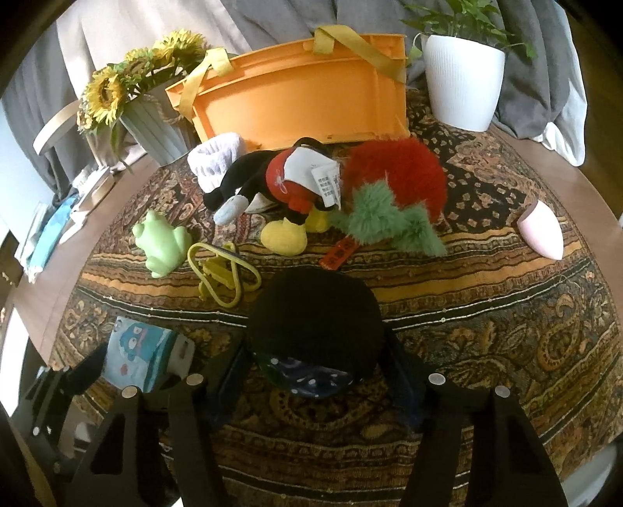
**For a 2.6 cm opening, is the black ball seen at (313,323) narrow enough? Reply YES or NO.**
NO

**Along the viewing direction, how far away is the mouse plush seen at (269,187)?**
Roughly 15.2 cm from the viewpoint.

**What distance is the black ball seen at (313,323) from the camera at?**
Close to 8.6 cm.

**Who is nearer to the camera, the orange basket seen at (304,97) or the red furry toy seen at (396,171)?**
The red furry toy is nearer.

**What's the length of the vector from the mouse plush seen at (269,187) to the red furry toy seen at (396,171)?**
Around 8.2 cm.

